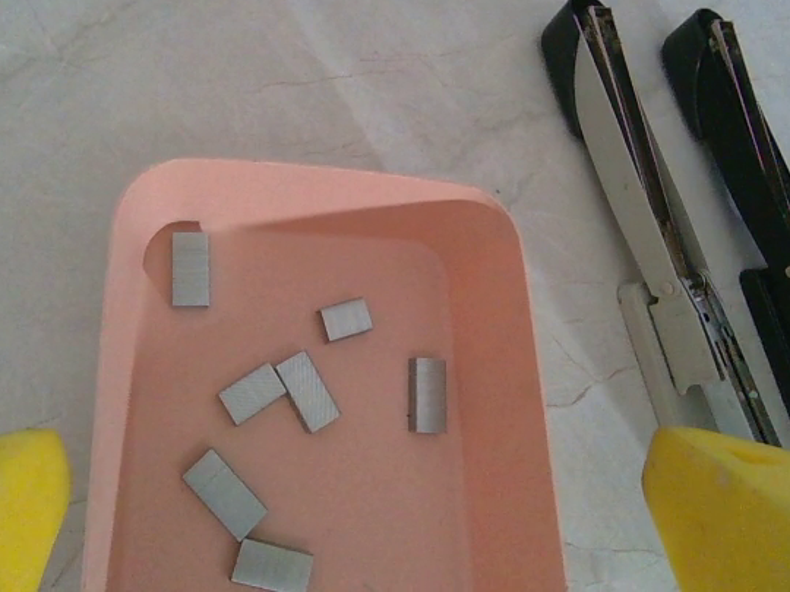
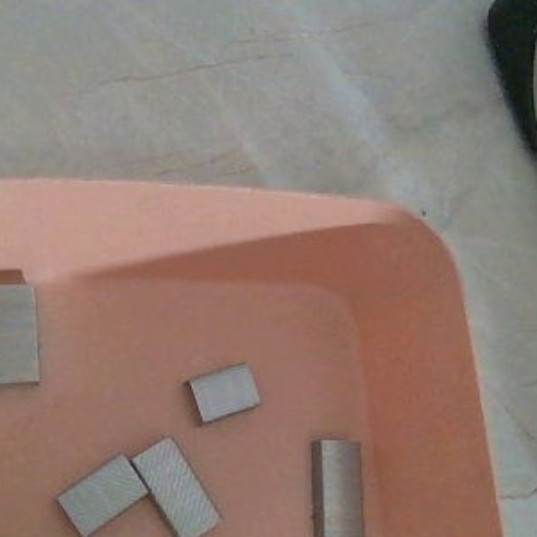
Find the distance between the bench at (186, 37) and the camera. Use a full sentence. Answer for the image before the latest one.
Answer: Looking through the camera, the bench at (186, 37) is about 226 millimetres away.
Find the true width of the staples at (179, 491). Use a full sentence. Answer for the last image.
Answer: The estimated width of the staples at (179, 491) is 11 millimetres.
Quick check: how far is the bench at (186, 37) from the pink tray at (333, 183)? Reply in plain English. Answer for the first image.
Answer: Straight-line distance, the bench at (186, 37) to the pink tray at (333, 183): 95 millimetres.
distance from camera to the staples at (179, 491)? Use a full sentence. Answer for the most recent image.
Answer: The staples at (179, 491) appear at a camera distance of 180 millimetres.
